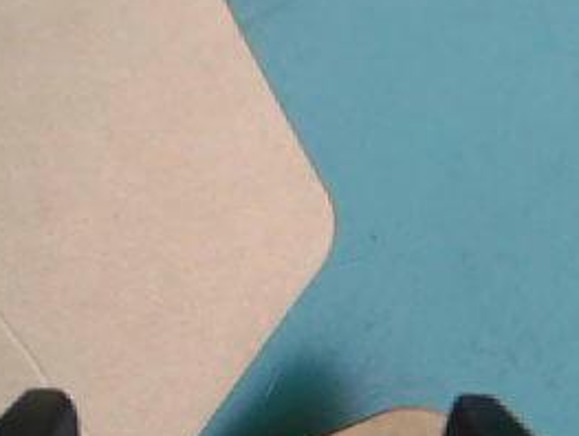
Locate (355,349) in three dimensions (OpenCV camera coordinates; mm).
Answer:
(20, 40, 338)

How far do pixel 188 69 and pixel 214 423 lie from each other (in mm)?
104

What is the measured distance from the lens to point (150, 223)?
0.304 metres

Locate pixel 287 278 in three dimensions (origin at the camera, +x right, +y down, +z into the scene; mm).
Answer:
(-1, 18, 325)

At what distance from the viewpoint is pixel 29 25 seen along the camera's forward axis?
0.281 meters

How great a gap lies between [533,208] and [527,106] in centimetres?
3.3

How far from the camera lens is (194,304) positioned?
1.026 feet

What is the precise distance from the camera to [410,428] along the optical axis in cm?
34.9

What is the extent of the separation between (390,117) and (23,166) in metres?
0.113

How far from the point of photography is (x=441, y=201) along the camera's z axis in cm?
34.5

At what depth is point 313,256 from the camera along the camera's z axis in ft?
1.074

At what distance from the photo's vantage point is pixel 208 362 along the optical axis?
0.317m

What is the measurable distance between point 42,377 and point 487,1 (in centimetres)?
17.7

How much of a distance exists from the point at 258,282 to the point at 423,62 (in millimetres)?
85

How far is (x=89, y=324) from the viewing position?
0.300m

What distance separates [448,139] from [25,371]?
0.146m

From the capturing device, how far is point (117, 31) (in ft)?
0.957

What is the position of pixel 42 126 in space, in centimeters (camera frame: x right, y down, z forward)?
(-6.6, -2.4, 28.6)
